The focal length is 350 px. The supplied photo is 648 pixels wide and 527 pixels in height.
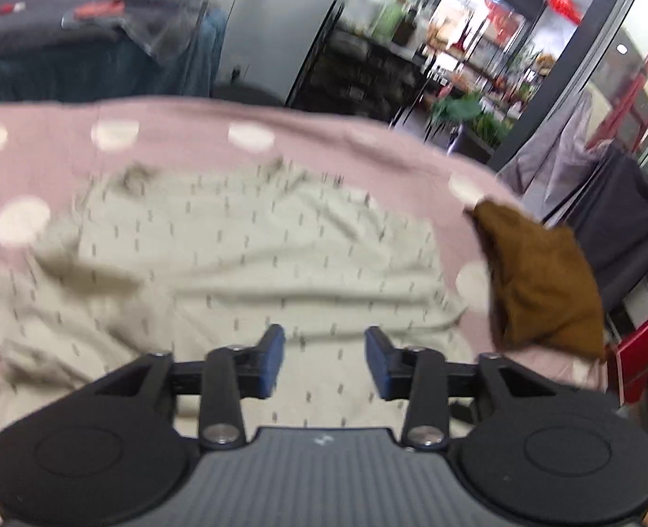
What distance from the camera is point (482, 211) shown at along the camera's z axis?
426 mm

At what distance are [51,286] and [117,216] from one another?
0.351 ft

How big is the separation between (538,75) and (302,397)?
436.3 centimetres

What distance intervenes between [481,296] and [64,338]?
422 millimetres

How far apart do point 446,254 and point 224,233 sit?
27.3cm

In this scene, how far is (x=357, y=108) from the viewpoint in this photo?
3.431 ft

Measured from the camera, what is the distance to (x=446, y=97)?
229.3 cm

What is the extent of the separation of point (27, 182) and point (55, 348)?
0.741ft

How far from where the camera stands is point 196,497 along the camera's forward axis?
0.142ft

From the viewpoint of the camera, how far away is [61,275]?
8.81 inches

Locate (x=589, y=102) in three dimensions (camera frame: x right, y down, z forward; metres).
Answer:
(1.374, -0.805, 1.247)

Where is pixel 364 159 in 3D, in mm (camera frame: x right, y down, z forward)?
(62, -158, 513)

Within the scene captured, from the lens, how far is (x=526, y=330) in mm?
330

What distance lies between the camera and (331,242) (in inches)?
14.61

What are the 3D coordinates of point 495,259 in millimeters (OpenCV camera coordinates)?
(210, -3, 390)

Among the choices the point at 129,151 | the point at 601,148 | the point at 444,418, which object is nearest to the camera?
the point at 444,418

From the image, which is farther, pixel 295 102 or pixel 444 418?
pixel 295 102

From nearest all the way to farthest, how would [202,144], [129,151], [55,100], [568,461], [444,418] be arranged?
[568,461] → [444,418] → [129,151] → [202,144] → [55,100]

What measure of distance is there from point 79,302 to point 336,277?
0.234 meters

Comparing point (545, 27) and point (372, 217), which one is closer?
point (372, 217)

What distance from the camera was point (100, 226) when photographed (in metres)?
0.283

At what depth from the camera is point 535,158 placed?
154.5 centimetres

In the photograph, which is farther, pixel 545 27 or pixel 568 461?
pixel 545 27
